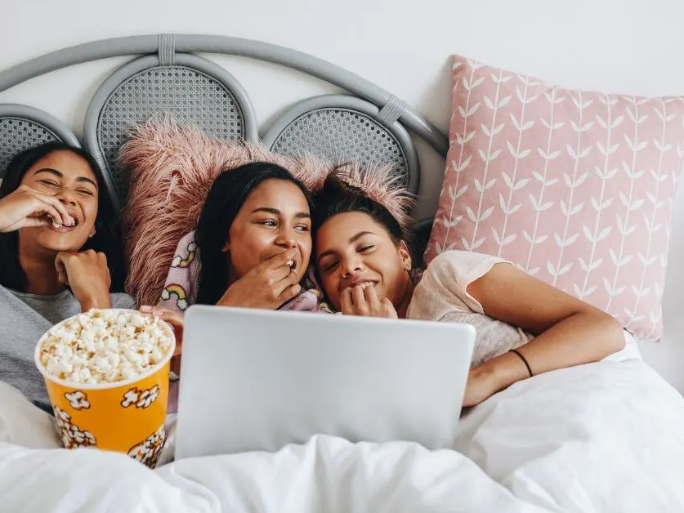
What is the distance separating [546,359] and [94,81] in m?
1.29

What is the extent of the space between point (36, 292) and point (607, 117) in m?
1.45

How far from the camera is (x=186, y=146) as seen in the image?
1472 mm

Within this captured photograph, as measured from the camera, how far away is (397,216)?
1.56 m

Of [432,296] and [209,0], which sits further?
[209,0]

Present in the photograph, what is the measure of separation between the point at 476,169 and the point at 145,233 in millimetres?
825

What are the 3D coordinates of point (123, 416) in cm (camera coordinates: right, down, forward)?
(-32, 24, 87)

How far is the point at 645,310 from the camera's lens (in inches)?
58.8

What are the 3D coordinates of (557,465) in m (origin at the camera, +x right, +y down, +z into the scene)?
(0.30, 0.29, 0.85)

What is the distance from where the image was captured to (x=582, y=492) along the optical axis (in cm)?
83

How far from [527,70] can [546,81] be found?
0.19 feet

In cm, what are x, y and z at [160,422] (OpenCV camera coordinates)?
(-29, 27, 94)

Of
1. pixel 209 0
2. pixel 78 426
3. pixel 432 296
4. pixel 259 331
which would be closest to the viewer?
pixel 259 331

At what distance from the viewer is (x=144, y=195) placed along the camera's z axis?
145 centimetres

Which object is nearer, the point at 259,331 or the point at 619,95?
the point at 259,331

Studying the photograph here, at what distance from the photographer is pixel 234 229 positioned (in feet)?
4.48

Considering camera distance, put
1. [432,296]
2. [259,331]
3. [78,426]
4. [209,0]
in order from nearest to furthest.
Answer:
[259,331] → [78,426] → [432,296] → [209,0]

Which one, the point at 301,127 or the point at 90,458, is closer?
the point at 90,458

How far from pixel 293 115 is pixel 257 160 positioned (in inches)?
6.8

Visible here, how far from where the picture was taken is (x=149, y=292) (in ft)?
4.70

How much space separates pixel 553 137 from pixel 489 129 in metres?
0.15

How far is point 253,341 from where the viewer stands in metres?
0.75

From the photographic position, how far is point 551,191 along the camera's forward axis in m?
1.44
